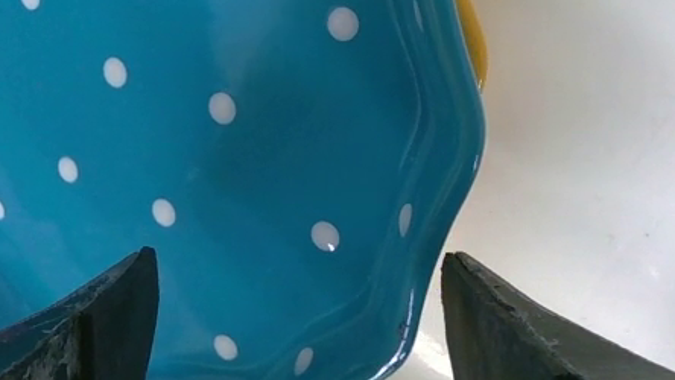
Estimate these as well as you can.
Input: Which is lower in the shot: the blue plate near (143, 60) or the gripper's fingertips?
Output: the gripper's fingertips
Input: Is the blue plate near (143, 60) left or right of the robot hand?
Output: left
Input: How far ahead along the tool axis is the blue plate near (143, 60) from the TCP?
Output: around 4.6 cm
